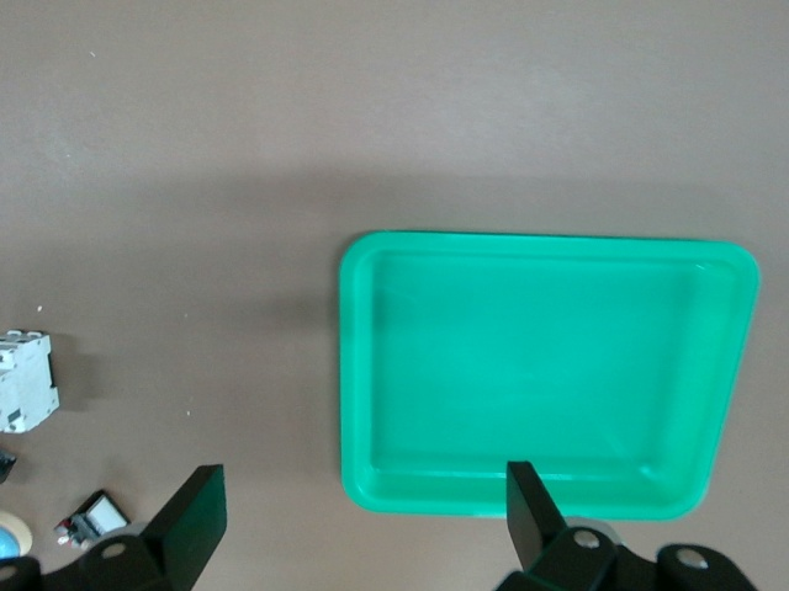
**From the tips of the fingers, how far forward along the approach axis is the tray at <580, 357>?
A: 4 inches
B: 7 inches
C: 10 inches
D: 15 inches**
C: 10 inches

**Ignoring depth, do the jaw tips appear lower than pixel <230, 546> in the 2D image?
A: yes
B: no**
B: no

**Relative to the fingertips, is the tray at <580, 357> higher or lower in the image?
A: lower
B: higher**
B: higher

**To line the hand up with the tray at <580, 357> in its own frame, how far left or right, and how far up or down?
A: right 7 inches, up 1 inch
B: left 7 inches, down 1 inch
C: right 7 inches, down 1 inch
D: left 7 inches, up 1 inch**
C: right 7 inches, down 1 inch

